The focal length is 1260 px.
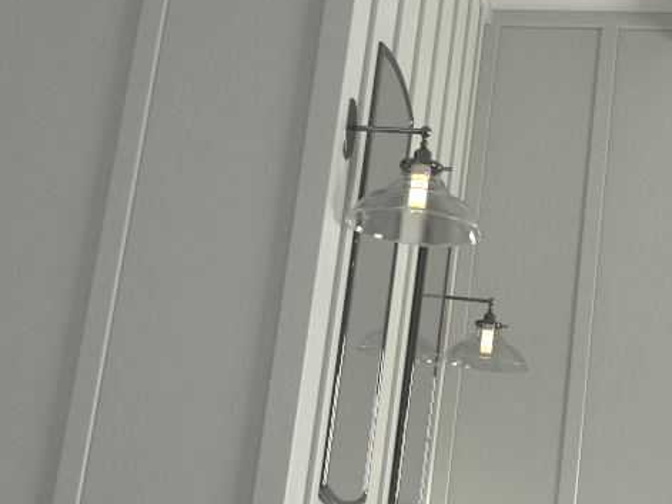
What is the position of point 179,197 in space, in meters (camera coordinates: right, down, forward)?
(-0.27, -0.09, 2.16)

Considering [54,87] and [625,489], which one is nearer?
[54,87]

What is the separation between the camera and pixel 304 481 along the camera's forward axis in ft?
7.03

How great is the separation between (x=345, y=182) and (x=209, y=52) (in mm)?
335

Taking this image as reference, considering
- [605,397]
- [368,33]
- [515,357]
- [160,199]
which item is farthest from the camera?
[605,397]

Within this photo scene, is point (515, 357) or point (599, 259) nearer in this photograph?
point (515, 357)

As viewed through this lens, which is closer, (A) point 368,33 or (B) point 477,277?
(A) point 368,33

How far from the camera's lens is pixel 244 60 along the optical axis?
2.20 metres

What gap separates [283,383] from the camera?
6.66 ft

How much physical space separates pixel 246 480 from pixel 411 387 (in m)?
1.08

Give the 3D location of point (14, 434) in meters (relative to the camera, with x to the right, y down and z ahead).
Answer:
(-0.55, 0.31, 2.11)

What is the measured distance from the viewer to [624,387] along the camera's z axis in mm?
3681

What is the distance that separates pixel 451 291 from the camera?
12.1ft

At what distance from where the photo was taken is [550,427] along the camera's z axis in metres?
3.69

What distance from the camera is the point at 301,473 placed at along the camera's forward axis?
6.94 feet

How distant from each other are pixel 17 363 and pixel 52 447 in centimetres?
16

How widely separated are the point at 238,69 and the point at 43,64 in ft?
1.24

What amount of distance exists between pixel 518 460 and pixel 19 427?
1.91m

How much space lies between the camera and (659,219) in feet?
12.4

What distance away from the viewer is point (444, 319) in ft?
12.0

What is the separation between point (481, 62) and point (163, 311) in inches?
83.8

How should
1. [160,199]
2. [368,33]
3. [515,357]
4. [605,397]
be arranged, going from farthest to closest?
[605,397] → [515,357] → [368,33] → [160,199]

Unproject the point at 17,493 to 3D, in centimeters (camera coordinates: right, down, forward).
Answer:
(-53, 41, 208)
